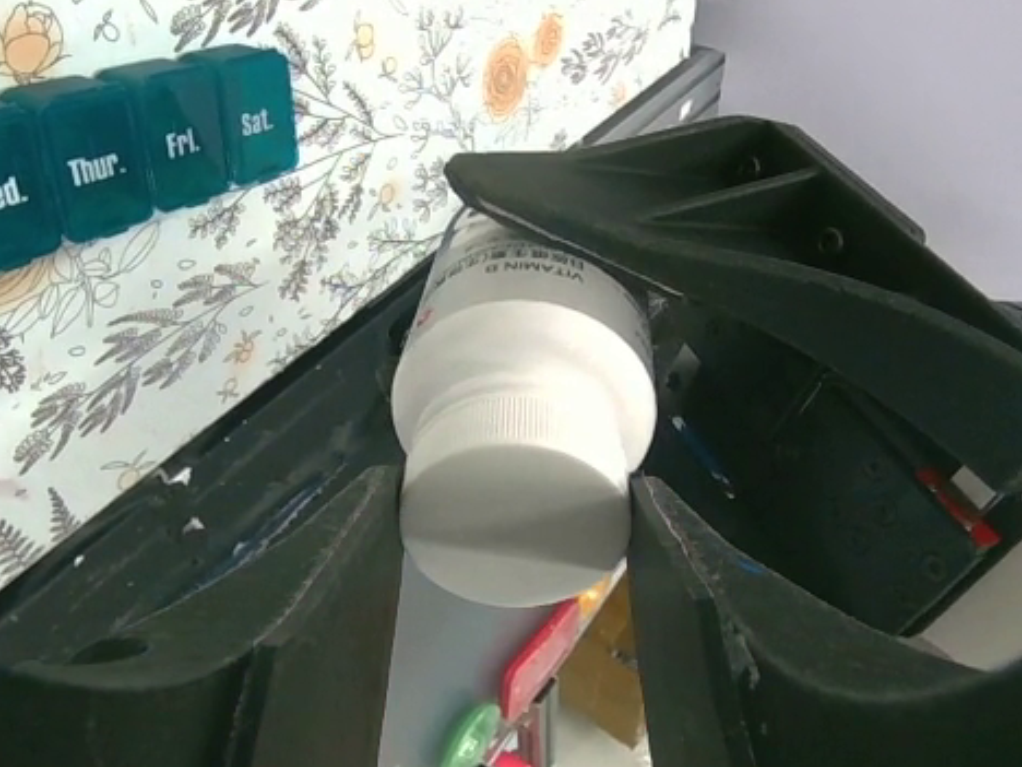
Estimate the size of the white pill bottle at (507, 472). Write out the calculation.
Physical size ≈ 6.6 cm
Edge pixels: (478, 599), (559, 252)
Size in the image = sqrt((559 - 478)^2 + (599 - 252)^2) = 356 px
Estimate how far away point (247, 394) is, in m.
0.347
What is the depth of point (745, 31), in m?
0.623
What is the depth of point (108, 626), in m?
0.330
